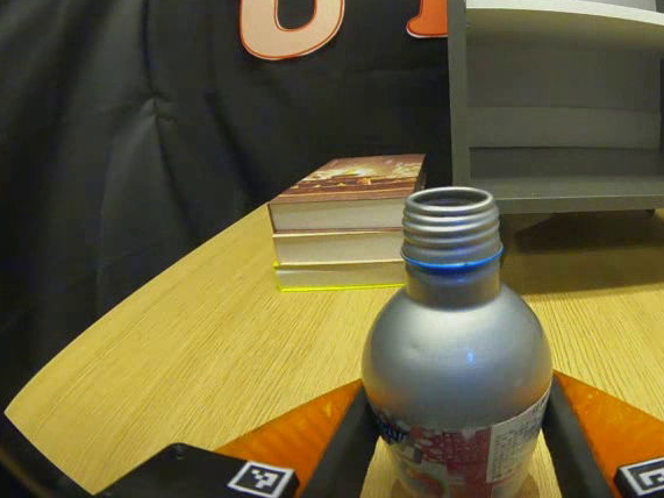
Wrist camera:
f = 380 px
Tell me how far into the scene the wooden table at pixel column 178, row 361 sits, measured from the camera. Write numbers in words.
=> Thirty-six centimetres
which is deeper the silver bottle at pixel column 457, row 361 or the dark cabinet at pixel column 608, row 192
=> The dark cabinet
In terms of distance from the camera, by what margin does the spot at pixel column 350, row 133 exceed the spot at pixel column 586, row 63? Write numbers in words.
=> Thirty-seven centimetres
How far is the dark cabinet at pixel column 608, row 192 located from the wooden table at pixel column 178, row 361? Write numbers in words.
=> Forty-seven centimetres
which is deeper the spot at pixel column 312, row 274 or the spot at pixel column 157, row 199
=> The spot at pixel column 157, row 199
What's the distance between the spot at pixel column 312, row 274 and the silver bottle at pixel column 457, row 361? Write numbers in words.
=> Thirty-eight centimetres
